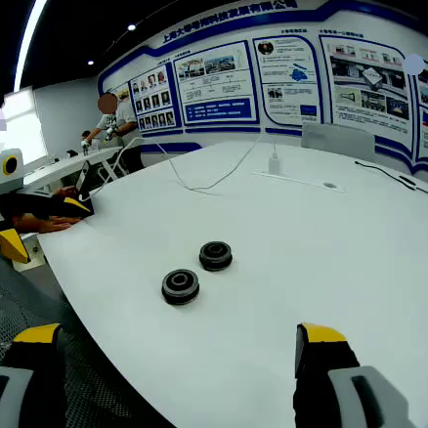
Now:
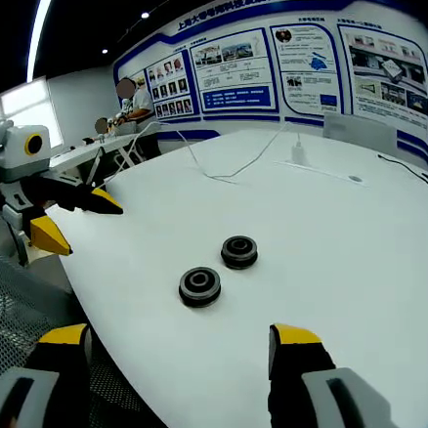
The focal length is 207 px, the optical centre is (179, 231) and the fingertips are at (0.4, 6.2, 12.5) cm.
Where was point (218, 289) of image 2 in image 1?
[197, 288]
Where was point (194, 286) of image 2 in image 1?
[175, 286]
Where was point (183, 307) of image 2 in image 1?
[165, 305]
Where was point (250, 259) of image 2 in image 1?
[225, 261]
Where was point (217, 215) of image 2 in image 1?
[195, 223]
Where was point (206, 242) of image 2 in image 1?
[184, 247]
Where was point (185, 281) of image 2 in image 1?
[166, 282]
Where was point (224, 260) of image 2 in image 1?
[201, 263]
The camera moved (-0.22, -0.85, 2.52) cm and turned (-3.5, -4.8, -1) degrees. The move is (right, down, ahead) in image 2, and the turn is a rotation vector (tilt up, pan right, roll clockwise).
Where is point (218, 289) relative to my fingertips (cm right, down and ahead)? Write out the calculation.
In image 1: (197, 288)
Lens distortion: too large to triangulate
Depth ≈ 19.8 cm
Right of the camera ≈ 3.8 cm
Down from the camera ≈ 5.8 cm
Offset = (right, down, depth) - fingertips = (3.8, 5.8, 19.8) - (0.4, 6.2, 12.5) = (3.4, -0.4, 7.3) cm
Between the fingers? no
